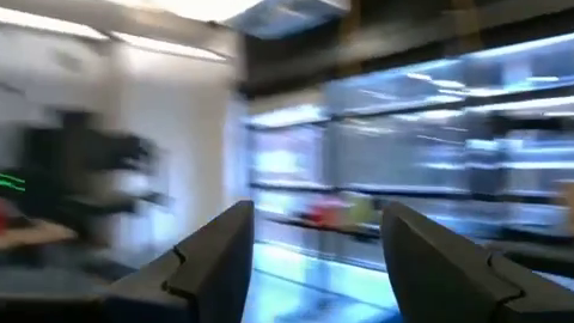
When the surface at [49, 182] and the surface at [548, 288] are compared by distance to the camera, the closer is the surface at [548, 288].
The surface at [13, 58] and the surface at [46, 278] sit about 181cm from each other.
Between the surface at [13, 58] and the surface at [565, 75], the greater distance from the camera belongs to the surface at [13, 58].
